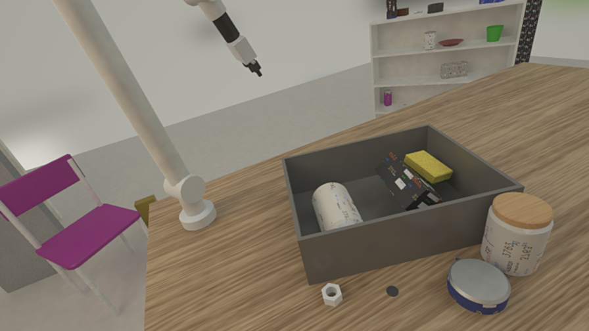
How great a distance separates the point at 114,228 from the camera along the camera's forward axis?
163.3 cm

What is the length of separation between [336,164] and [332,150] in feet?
0.15

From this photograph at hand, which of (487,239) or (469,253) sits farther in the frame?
(469,253)

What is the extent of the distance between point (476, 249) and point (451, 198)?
0.15m

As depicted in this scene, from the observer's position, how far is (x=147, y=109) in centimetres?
58.9

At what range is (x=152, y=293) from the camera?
1.943 feet

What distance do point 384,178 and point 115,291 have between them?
1.98m

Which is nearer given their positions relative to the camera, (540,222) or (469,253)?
(540,222)

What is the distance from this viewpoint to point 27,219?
6.116ft

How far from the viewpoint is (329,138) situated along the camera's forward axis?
104.6 cm

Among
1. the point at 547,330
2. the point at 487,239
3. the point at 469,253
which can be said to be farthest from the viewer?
the point at 469,253

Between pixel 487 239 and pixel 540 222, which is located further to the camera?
pixel 487 239

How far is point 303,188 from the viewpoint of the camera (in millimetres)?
783

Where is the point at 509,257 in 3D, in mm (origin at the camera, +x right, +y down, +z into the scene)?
(348, 149, 459)

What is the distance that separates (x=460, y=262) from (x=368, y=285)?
16.0cm

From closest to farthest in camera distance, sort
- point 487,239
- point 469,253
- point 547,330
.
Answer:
point 547,330
point 487,239
point 469,253

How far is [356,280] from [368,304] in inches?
1.96

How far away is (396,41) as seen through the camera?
2171 millimetres

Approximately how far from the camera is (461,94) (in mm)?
1157

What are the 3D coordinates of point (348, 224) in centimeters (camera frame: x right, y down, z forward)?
(10.2, 11.1, 53.4)

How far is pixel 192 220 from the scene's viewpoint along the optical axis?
72.2 centimetres

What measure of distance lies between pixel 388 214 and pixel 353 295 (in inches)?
8.76

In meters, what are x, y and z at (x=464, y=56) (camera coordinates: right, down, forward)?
(1.220, -0.786, 2.033)
